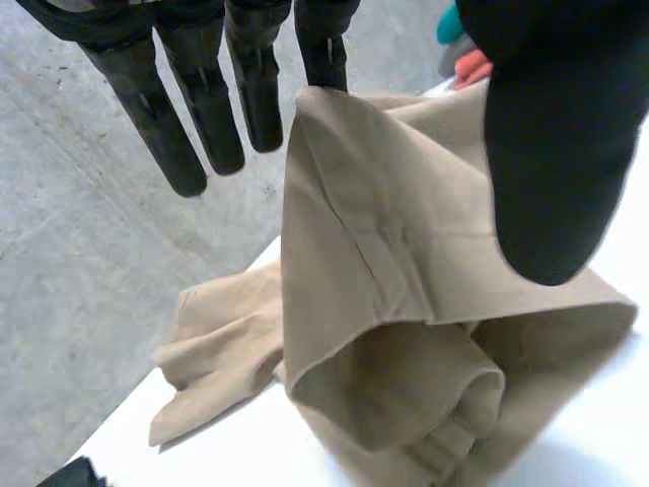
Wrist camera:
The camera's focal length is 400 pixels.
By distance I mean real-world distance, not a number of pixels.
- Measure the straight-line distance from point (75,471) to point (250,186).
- 51.6 cm or so.
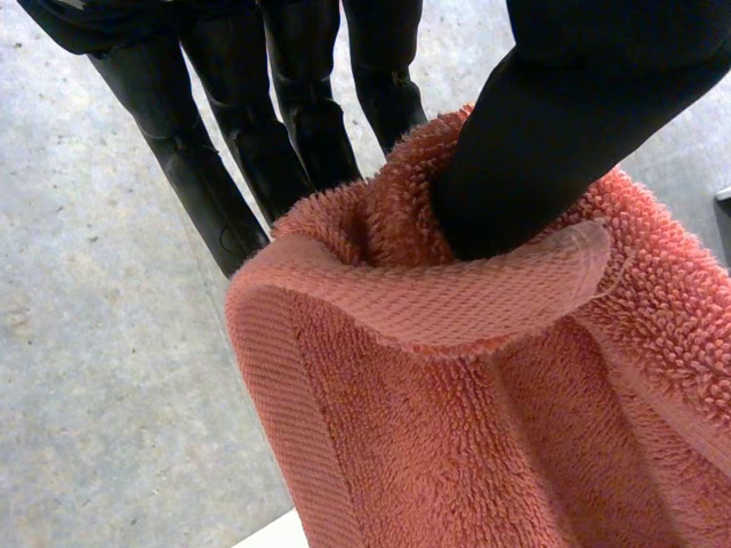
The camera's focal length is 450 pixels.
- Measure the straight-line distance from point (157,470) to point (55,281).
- 29.8 cm or so.
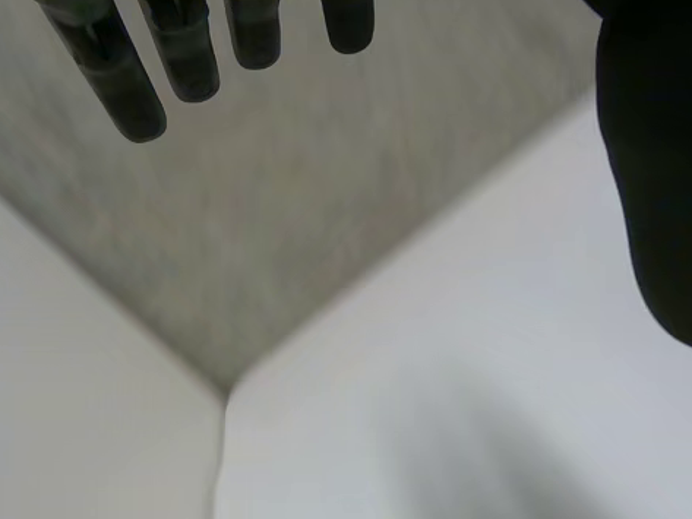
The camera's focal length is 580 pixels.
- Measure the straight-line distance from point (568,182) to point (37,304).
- 55.4 cm or so.
